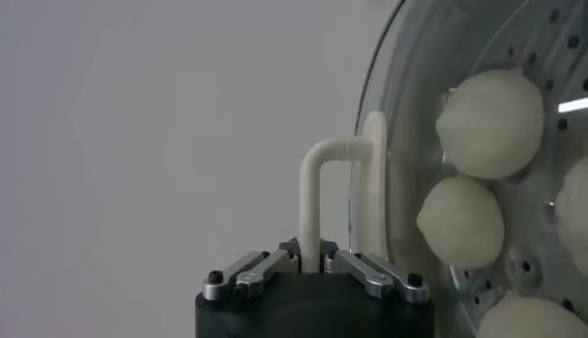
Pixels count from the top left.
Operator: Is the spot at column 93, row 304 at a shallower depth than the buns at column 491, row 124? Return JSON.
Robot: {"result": false}
